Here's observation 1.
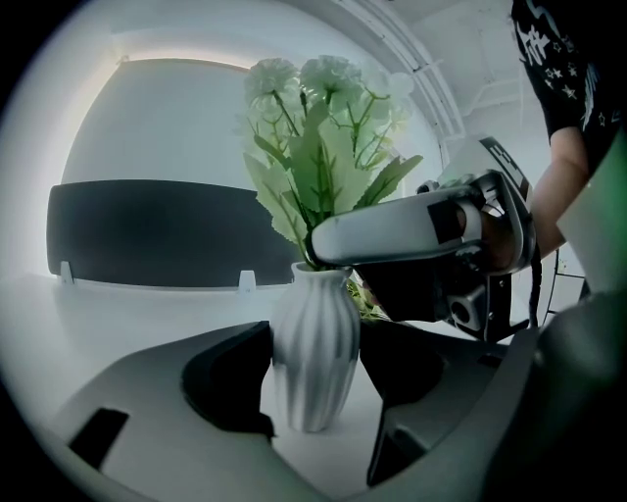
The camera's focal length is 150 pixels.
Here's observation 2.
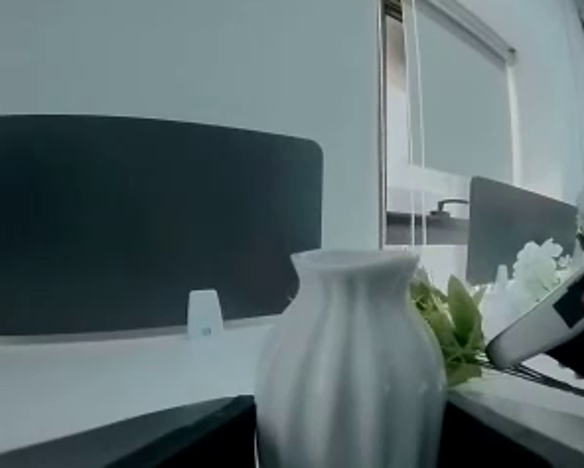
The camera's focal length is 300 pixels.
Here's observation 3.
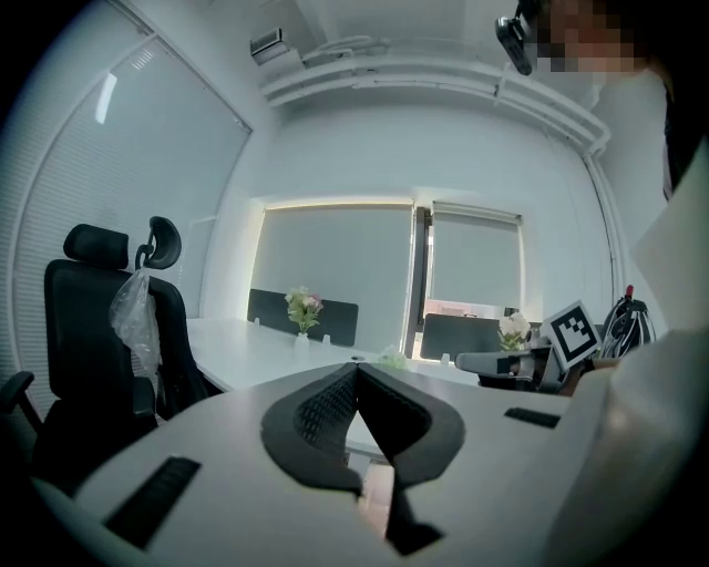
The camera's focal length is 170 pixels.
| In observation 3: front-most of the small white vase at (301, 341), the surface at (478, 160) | The small white vase at (301, 341). |
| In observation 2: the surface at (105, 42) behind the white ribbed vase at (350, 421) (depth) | 37.8 centimetres. |
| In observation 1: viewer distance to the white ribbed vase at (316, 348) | 6.5 centimetres. |
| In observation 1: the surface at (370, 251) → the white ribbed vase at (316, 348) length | 5.4 centimetres. |
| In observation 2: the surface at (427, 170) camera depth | 81.4 centimetres. |
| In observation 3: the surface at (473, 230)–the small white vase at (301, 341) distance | 123.3 centimetres. |
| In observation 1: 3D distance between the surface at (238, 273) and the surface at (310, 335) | 31.8 centimetres. |
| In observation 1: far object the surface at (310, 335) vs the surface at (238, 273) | The surface at (238, 273). |
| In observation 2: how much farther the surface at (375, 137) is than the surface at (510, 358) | 50.9 centimetres. |
